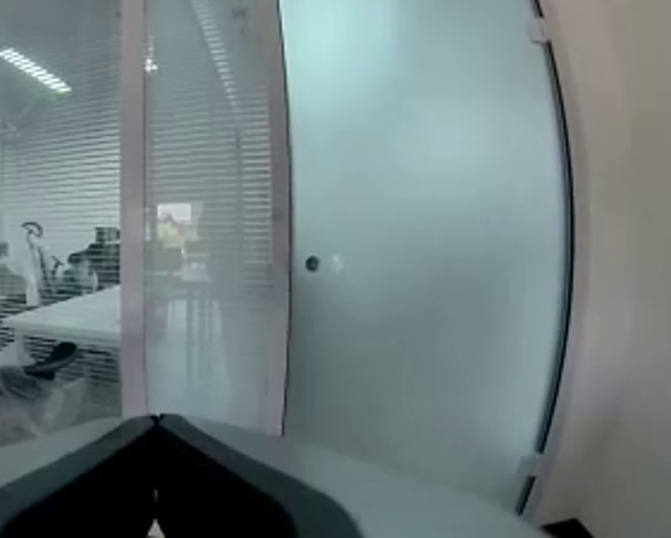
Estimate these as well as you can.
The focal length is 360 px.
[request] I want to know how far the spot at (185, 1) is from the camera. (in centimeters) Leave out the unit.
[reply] 87.9
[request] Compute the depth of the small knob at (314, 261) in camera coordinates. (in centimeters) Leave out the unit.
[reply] 102.6
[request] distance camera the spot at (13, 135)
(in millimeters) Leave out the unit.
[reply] 808
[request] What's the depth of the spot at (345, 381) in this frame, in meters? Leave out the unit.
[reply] 1.069
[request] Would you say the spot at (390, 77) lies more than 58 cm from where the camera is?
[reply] yes
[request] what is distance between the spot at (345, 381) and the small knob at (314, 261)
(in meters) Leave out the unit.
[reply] 0.353
